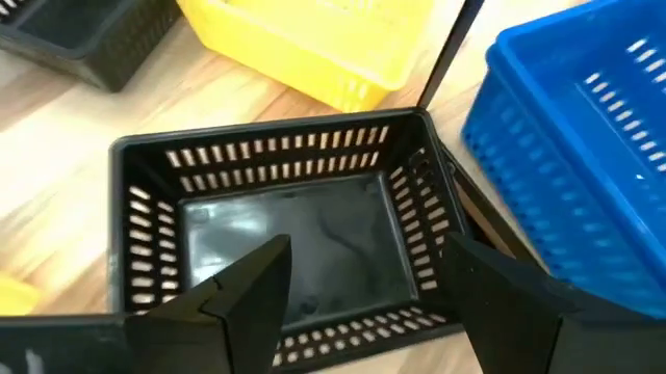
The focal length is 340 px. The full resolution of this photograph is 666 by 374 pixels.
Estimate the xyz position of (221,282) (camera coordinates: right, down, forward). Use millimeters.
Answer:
(-25, 20, 72)

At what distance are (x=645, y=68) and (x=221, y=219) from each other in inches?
9.77

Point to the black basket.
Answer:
[282, 229]

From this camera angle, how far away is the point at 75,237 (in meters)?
0.183

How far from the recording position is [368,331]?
15.7 cm

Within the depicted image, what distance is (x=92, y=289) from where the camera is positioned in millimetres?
175

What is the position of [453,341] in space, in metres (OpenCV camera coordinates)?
(0.067, 0.087, 0.193)

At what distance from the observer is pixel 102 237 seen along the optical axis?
185 mm

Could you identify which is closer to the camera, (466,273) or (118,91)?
(466,273)

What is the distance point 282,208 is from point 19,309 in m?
0.139

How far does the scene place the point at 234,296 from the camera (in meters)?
0.065

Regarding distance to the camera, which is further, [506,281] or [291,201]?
[291,201]

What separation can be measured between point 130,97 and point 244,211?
109 millimetres

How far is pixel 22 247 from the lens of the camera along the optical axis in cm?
17.7

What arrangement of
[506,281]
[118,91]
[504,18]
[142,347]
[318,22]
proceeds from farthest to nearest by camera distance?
[504,18]
[318,22]
[118,91]
[506,281]
[142,347]

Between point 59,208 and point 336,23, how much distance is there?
0.226m

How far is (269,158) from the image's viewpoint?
18.4 centimetres

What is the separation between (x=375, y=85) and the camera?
0.186m
